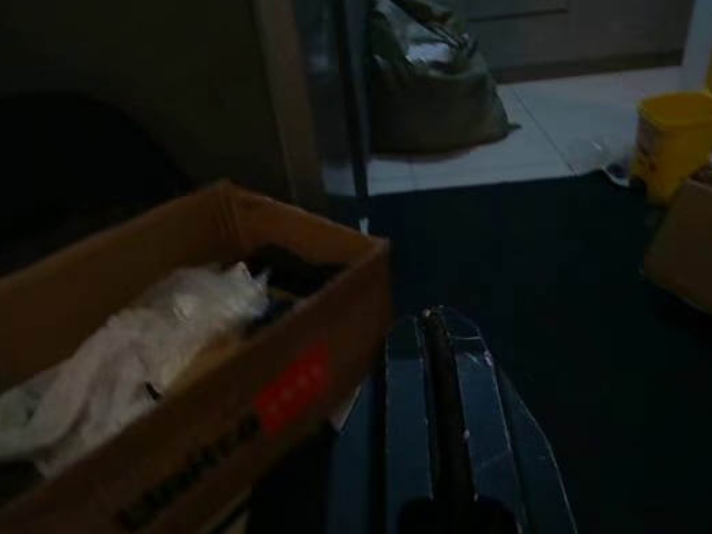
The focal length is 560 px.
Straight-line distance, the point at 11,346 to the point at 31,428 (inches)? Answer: About 4.0 in.
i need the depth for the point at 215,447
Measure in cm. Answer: About 51.4 cm.
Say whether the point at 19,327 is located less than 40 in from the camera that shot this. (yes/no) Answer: Yes.
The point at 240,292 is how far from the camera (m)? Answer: About 0.620 m.
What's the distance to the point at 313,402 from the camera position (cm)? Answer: About 60.6 cm.
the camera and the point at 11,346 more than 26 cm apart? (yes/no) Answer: Yes.
